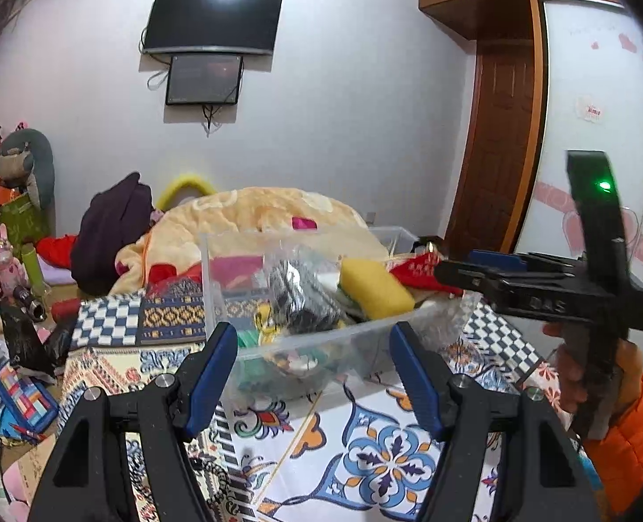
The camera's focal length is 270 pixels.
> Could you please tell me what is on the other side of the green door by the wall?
The door is brown, and it's closed.
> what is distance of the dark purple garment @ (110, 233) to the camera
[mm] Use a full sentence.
In this image, the depth of the dark purple garment @ (110, 233) is roughly 603 millimeters.
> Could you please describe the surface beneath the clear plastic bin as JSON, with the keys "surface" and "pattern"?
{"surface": "patterned covering", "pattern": "colourful tile-like designs with flowers and black-and-white checks"}
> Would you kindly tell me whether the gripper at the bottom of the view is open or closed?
It's open.
